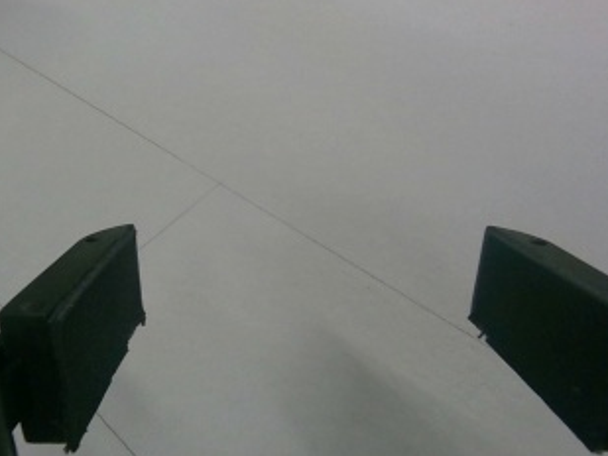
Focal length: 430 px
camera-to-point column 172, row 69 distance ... 24 cm
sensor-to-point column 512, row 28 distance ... 28 cm
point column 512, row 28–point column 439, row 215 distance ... 17 cm
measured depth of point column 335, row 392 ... 13 cm
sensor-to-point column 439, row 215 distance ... 18 cm
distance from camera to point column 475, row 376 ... 14 cm
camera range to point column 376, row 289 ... 15 cm
